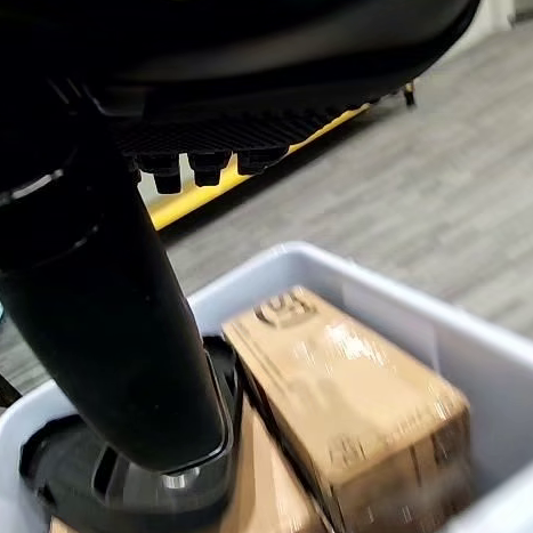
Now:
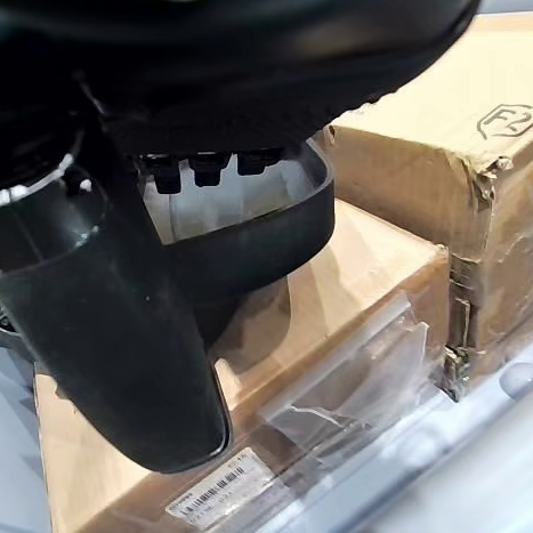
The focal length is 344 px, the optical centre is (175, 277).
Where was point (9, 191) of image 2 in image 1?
on the gripper
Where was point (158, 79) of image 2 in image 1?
on the gripper
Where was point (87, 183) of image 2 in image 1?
on the gripper
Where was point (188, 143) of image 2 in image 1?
on the gripper
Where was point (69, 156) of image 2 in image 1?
on the gripper
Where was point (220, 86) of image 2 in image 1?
on the gripper
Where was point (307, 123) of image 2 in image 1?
on the gripper
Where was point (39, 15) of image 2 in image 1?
on the gripper
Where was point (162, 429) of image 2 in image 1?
on the gripper
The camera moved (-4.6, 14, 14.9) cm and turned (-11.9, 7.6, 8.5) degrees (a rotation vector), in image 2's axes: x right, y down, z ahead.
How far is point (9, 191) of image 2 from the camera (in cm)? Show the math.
In image 1: it moves with the camera, so can't triangulate
Depth ≈ 4.9 cm
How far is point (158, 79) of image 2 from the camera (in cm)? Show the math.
In image 1: it moves with the camera, so can't triangulate
Depth ≈ 4.8 cm
